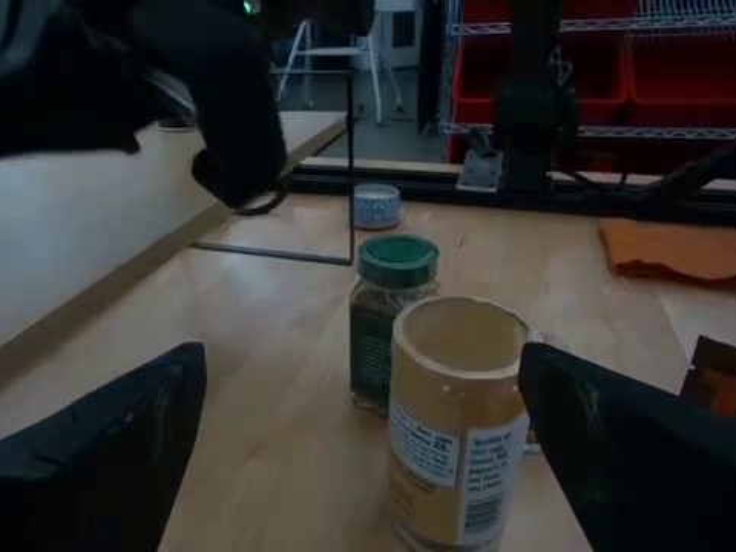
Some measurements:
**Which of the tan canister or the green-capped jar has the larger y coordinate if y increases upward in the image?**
the green-capped jar

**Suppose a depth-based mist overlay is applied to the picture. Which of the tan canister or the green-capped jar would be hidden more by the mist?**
the green-capped jar

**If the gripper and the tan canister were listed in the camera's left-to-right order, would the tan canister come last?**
yes

